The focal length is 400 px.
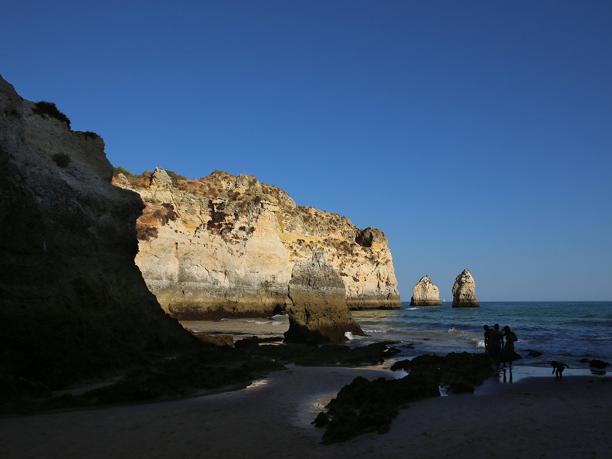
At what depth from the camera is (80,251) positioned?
10.8m

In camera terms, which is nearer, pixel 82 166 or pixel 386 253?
pixel 82 166

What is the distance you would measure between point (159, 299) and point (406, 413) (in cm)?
3062

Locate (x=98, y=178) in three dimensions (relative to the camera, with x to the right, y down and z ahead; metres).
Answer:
(-6.87, -1.69, 13.40)

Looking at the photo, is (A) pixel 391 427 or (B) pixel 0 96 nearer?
(A) pixel 391 427

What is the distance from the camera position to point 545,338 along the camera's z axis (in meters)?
22.0

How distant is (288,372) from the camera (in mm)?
11342

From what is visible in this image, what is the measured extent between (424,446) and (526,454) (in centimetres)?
116

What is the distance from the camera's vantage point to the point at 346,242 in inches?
2529

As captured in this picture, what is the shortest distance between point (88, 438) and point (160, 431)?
2.98 feet

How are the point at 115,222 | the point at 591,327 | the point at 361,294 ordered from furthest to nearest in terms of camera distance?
the point at 361,294 > the point at 591,327 > the point at 115,222

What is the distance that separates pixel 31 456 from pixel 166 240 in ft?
105

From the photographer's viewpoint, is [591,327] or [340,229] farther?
[340,229]

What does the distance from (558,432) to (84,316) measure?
374 inches

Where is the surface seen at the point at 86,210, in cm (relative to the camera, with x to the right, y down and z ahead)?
(-627, -55, 1160)

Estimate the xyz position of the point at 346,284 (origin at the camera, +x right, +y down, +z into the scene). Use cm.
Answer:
(605, 838, 6112)

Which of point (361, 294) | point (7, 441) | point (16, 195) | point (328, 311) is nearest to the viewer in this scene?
point (7, 441)

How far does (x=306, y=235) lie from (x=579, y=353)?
42790 millimetres

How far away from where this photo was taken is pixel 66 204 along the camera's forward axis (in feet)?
35.9

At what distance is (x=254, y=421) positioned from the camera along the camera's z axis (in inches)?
252

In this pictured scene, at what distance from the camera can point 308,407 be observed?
24.7 ft

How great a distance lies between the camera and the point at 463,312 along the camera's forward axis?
55.3 m

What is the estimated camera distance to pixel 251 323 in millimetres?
32062
